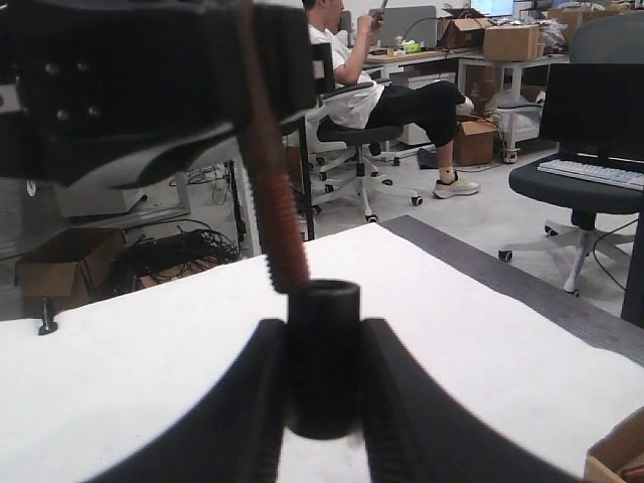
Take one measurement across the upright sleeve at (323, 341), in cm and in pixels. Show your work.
Actual size ≈ 3.4 cm
Opposite edges: (323, 279), (323, 439)
Size in pixels = 439 - 279 = 160 px
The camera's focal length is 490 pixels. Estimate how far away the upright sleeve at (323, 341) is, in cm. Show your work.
Depth = focal length × actual size / size in pixels = 490 × 3.4 / 160 = 10.4 cm
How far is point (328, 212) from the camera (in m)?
2.864
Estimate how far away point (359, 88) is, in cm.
242.2
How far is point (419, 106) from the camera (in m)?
2.518
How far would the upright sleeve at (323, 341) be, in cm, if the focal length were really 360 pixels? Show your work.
Depth = focal length × actual size / size in pixels = 360 × 3.4 / 160 = 7.7 cm
